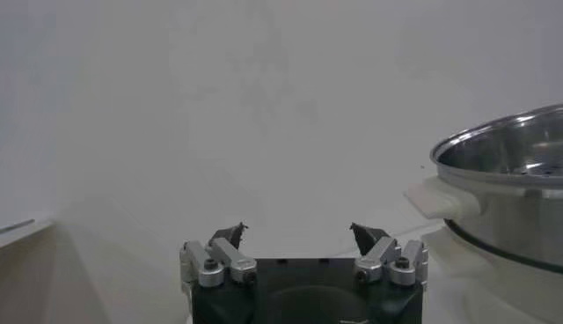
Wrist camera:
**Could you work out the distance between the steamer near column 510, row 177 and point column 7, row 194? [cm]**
79.5

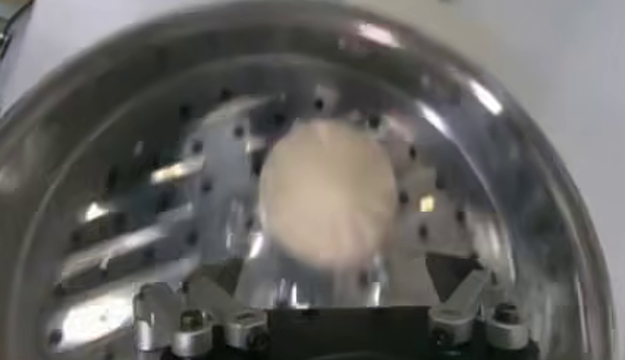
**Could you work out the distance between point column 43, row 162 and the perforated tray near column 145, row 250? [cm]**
7.1

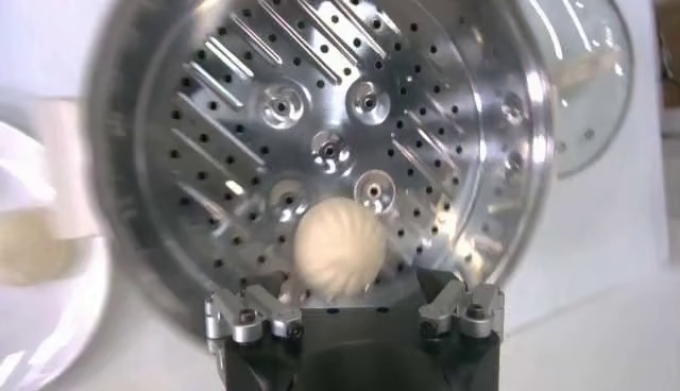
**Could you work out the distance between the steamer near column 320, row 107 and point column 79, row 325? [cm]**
34.6

